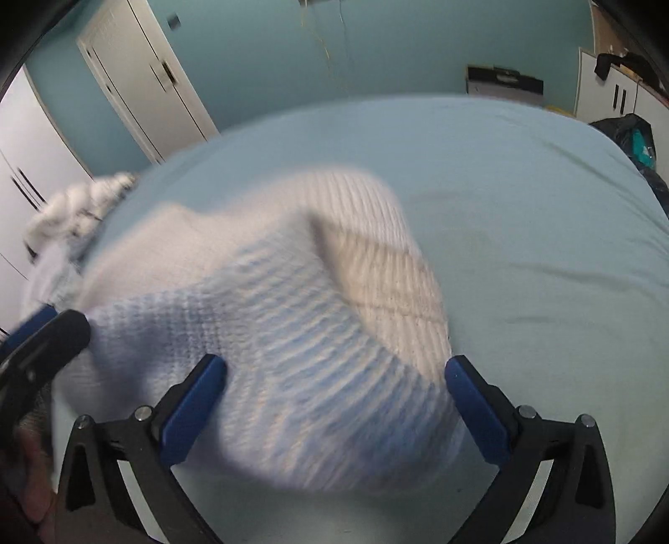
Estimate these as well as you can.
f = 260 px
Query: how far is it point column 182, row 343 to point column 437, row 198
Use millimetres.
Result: The distance is about 270 millimetres.
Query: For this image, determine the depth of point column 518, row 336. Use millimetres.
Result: 154 millimetres from the camera.
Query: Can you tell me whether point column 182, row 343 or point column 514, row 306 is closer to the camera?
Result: Point column 182, row 343 is the nearer one.
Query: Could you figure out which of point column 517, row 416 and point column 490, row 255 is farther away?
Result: Point column 490, row 255 is the more distant one.
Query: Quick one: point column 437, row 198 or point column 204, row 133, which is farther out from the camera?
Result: Point column 204, row 133 sits farther back.
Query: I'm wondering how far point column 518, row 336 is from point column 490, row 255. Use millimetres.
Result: Around 78 millimetres.
